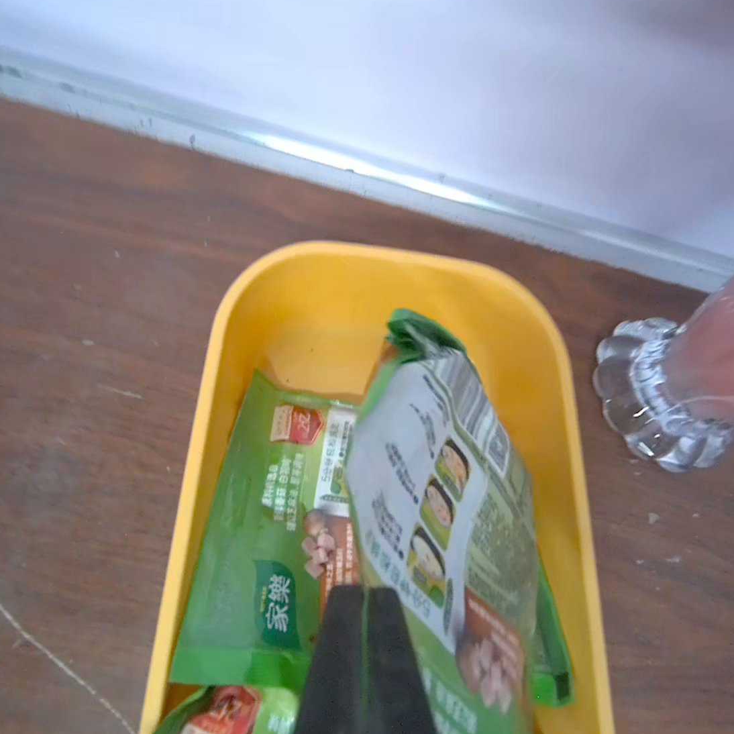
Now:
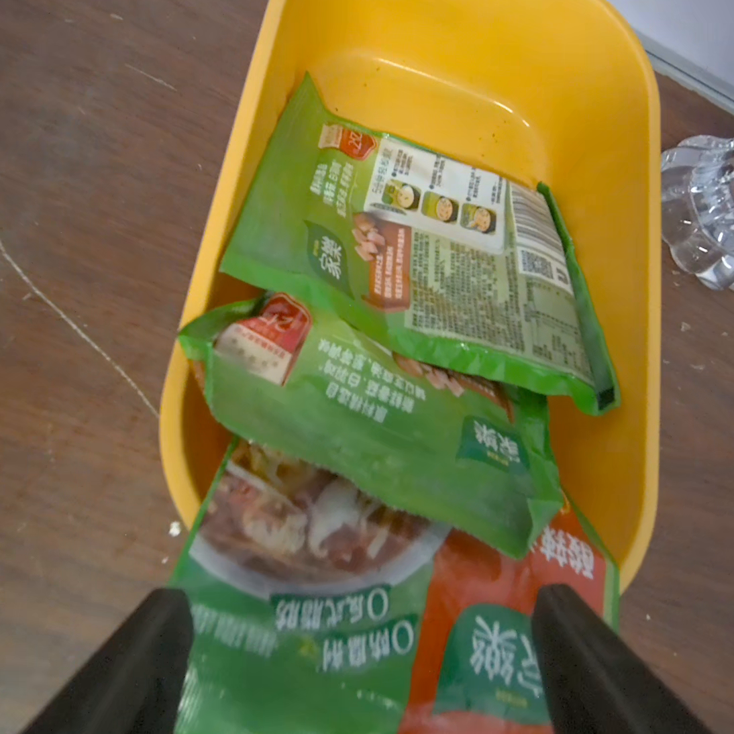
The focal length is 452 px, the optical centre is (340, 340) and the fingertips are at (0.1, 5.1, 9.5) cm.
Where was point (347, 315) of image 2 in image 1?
[294, 678]
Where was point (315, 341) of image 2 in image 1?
[265, 720]
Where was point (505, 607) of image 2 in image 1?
out of view
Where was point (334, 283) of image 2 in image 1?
[281, 642]
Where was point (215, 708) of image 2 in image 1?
out of view
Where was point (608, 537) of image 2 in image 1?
out of view
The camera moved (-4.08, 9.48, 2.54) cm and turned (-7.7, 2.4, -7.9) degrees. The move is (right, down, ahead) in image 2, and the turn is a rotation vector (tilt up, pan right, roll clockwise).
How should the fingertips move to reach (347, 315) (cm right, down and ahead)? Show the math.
Same point in image 1: (294, 678)
Lens distortion: small, but non-square pixels can throw off triangulation
Depth ~ 15.1 cm
Right of the camera = (x - centre x) * depth / focal length = (347 - 340) * 15.1 / 452 = 0.2 cm
Down from the camera = (y - centre y) * depth / focal length = (315 - 340) * 15.1 / 452 = -0.8 cm
From the fingertips = (right, down, depth) - fingertips = (0.2, -0.8, 15.1) - (0.1, 5.1, 9.5) = (0.1, -5.9, 5.6) cm
Is that point where the fingertips would close? no
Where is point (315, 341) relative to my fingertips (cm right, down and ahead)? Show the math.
Same point in image 1: (265, 720)
Lens distortion: small, but non-square pixels can throw off triangulation
Depth ~ 14.1 cm
Right of the camera = (x - centre x) * depth / focal length = (315 - 340) * 14.1 / 452 = -0.8 cm
Down from the camera = (y - centre y) * depth / focal length = (341 - 340) * 14.1 / 452 = 0.0 cm
From the fingertips = (right, down, depth) - fingertips = (-0.8, 0.0, 14.1) - (0.1, 5.1, 9.5) = (-0.9, -5.1, 4.6) cm
Is that point where the fingertips would close? no
